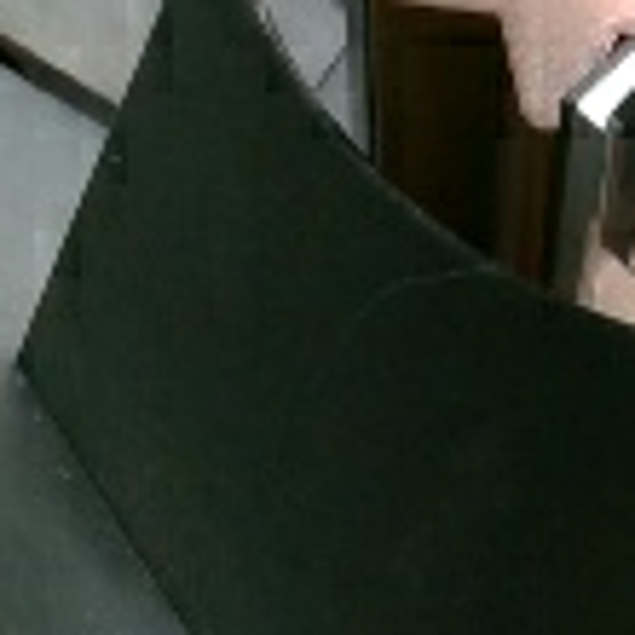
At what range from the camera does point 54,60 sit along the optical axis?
1.267 feet

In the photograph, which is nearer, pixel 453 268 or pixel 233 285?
pixel 453 268

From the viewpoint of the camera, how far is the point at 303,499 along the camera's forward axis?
126 millimetres

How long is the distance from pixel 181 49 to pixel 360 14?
3.5 centimetres

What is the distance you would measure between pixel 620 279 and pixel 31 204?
178 millimetres

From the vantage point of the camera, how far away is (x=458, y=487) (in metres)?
0.11

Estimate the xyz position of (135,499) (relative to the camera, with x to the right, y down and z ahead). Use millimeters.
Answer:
(-28, 22, 146)

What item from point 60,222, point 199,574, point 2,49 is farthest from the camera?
point 2,49

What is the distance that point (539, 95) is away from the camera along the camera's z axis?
0.12m

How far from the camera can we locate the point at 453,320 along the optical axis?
0.378ft

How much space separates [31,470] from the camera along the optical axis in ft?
0.47

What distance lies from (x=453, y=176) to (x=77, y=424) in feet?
0.24

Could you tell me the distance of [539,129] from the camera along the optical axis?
11.3cm

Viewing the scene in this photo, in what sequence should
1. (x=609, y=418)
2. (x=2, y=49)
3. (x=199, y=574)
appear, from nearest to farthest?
(x=609, y=418), (x=199, y=574), (x=2, y=49)

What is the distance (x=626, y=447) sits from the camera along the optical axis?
0.322 ft

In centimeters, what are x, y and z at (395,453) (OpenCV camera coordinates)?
(1.0, 1.3, 11.7)

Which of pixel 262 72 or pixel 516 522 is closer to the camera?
pixel 516 522

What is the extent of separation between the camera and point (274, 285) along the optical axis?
0.446ft

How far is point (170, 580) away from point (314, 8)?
1.404 ft

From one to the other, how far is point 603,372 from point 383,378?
3.1cm

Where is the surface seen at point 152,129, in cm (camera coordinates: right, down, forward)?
(-2.7, -2.3, 15.9)

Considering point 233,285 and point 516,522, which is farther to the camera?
point 233,285

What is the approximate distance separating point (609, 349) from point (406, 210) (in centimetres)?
3.3
